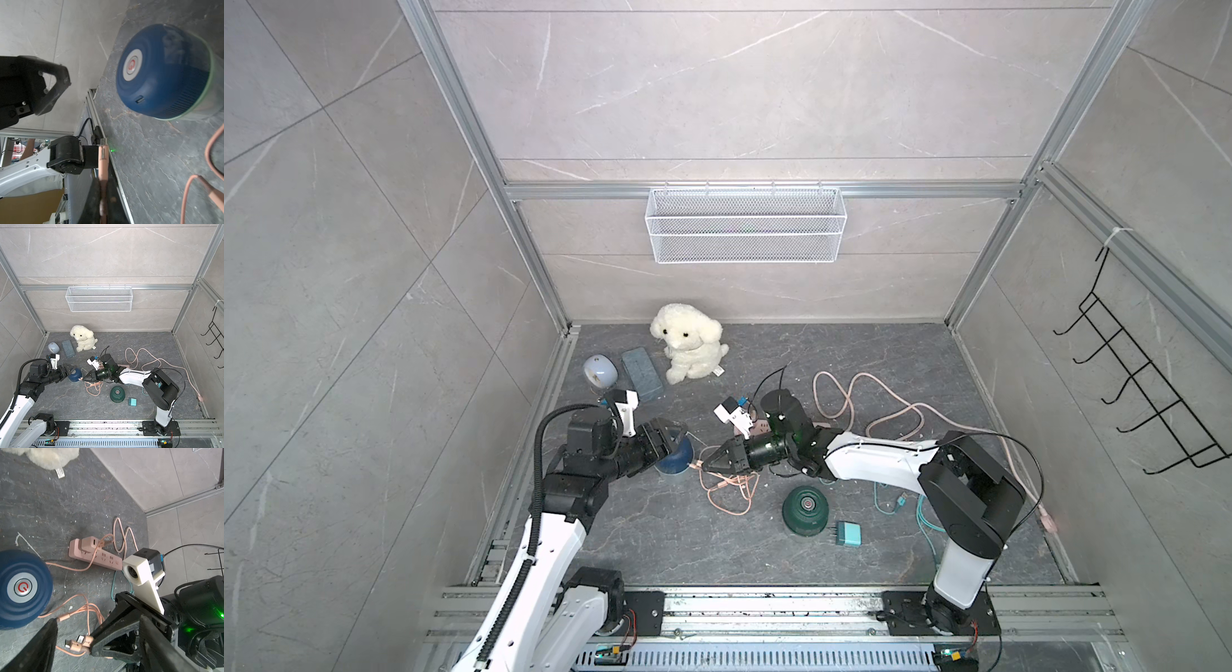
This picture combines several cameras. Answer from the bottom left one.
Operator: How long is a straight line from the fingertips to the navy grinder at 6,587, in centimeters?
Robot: Approximately 9.7 centimeters
